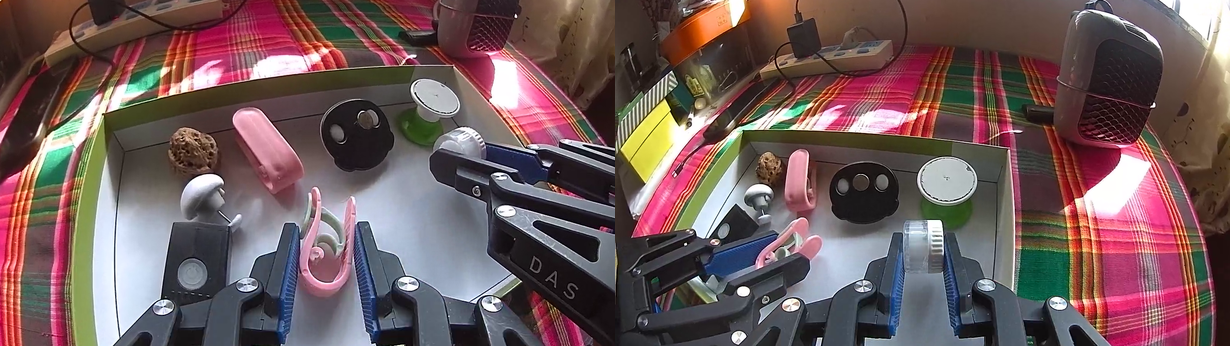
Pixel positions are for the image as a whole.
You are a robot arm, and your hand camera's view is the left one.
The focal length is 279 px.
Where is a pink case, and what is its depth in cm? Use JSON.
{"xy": [269, 149], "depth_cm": 13.5}
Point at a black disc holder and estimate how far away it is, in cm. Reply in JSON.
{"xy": [356, 135], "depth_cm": 15.2}
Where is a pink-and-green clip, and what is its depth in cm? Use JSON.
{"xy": [327, 250], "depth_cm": 11.2}
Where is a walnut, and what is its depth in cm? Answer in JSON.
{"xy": [192, 151], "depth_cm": 12.4}
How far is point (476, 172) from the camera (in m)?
0.120
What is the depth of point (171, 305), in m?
0.064
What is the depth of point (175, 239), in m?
0.101
